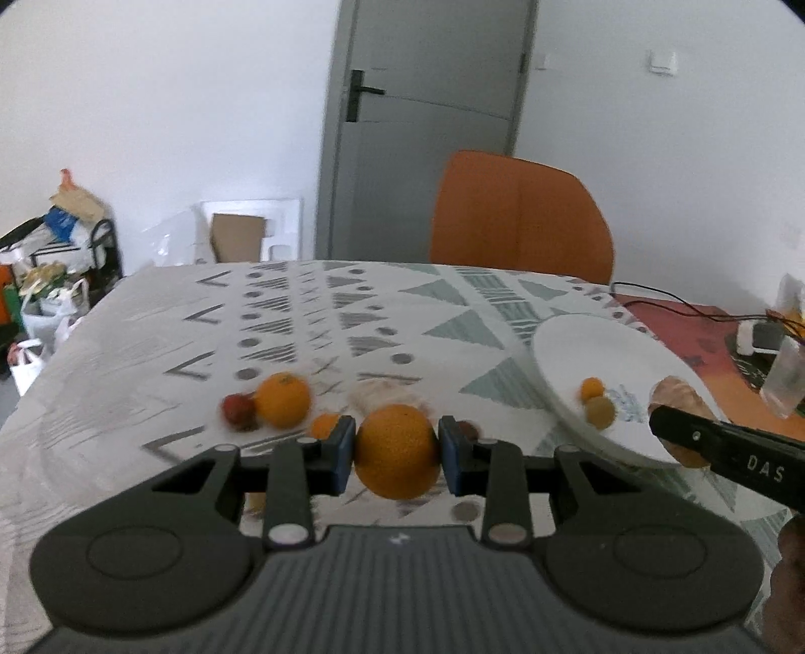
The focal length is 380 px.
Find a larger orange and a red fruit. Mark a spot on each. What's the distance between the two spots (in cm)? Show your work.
Larger orange: pixel (395, 443), depth: about 13.2 cm
Red fruit: pixel (239, 412), depth: about 22.8 cm
Offset in the image plane: about 10.5 cm
Depth offset = 22.8 - 13.2 = 9.6 cm
Distance = sqrt(offset in the image plane^2 + depth offset^2) = sqrt(10.5^2 + 9.6^2) = 14.2 cm
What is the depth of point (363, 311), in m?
0.383
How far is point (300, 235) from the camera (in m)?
1.624
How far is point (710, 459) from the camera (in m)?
0.132
